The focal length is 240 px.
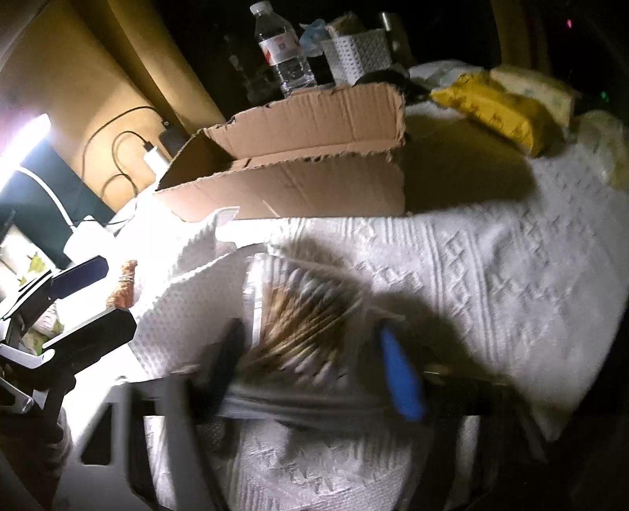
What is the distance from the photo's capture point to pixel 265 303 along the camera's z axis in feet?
0.378

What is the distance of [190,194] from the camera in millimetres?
206

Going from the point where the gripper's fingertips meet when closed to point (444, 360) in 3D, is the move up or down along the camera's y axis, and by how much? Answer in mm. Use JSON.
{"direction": "down", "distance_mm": 22}

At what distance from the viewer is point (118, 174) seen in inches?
13.38

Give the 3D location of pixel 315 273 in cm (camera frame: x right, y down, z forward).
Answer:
(0.2, 0.8, 12.1)

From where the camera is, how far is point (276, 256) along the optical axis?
12.7 cm

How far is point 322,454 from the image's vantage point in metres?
0.103

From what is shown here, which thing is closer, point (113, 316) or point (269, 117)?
point (113, 316)

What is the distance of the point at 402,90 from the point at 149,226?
42.8 centimetres

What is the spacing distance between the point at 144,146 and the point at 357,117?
0.350 metres

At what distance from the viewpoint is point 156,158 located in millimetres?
315

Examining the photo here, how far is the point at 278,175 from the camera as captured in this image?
16.2cm

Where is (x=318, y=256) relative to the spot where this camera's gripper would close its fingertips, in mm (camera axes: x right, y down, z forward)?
(5, -37, 55)

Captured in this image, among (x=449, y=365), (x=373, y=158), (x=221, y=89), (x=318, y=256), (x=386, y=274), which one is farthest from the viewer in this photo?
(x=221, y=89)

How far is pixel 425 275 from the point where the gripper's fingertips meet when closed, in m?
0.080

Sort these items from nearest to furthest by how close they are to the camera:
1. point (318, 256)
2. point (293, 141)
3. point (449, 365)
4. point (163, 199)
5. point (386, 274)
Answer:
point (449, 365) → point (386, 274) → point (318, 256) → point (163, 199) → point (293, 141)

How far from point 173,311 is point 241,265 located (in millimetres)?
53

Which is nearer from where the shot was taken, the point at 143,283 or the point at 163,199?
the point at 143,283

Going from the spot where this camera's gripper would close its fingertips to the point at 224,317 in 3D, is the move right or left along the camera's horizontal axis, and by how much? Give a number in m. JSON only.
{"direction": "left", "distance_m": 0.055}

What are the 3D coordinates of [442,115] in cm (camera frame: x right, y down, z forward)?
(17.2, -18.6, 24.4)

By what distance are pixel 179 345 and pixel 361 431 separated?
11.2 cm

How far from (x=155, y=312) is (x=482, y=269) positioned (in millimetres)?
204

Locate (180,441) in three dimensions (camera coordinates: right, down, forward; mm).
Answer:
(-35, 49, 43)

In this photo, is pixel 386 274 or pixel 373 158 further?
pixel 386 274

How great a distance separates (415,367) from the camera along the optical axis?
0.247ft

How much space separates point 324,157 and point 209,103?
37.1cm

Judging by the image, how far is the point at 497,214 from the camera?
0.149 m
